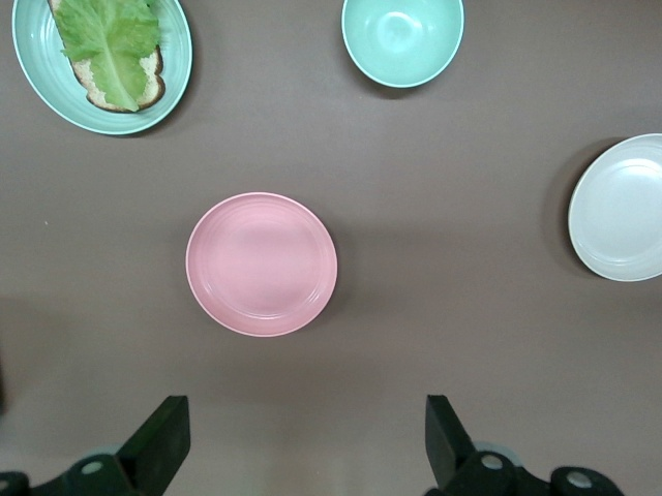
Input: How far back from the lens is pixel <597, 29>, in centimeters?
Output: 48.9 cm
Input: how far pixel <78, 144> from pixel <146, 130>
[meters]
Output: 0.090 m
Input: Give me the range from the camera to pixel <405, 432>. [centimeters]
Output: 62.6 cm
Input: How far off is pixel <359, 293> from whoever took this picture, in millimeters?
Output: 568 mm
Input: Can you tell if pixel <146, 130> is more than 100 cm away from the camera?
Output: no
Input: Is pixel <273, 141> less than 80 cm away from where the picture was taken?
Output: yes
